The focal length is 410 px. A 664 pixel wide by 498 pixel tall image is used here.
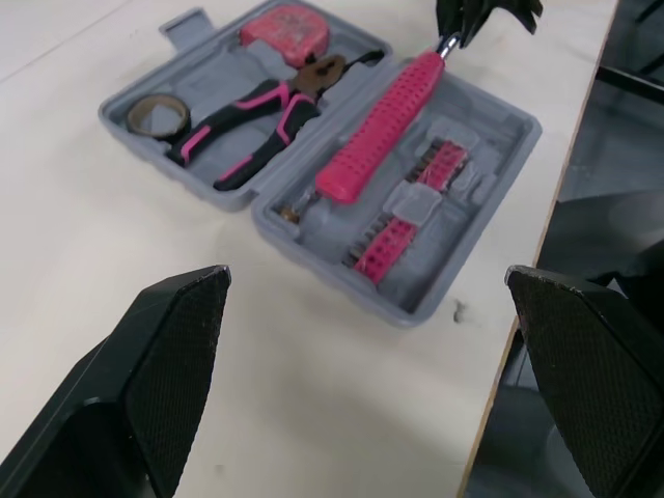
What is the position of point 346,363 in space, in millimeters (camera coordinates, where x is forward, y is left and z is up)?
(217, -7, -62)

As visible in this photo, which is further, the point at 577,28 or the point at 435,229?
the point at 577,28

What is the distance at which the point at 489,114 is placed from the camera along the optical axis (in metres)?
0.31

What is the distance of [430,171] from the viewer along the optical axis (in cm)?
26.9

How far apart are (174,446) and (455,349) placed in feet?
0.61

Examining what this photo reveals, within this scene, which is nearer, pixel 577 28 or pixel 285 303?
pixel 285 303

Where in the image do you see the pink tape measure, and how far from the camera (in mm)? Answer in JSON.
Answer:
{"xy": [284, 23], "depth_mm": 328}

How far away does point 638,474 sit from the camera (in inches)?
2.43

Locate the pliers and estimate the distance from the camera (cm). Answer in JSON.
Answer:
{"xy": [242, 112], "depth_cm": 28.0}

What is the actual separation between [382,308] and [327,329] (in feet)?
0.11

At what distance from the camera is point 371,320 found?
9.04 inches

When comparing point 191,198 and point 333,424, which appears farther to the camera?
point 191,198

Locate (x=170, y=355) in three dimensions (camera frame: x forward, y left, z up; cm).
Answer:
(6.8, 2.7, -1.8)

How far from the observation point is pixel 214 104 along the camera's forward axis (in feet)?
0.94

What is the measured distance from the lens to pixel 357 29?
336 mm

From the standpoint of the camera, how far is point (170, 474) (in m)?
0.07

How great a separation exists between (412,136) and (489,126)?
0.06 m

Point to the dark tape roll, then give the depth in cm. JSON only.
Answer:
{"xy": [154, 112], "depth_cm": 27.9}

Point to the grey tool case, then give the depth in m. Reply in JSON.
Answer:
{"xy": [466, 209], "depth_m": 0.269}

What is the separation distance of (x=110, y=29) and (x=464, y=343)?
0.36m

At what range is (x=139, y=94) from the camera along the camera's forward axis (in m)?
0.28
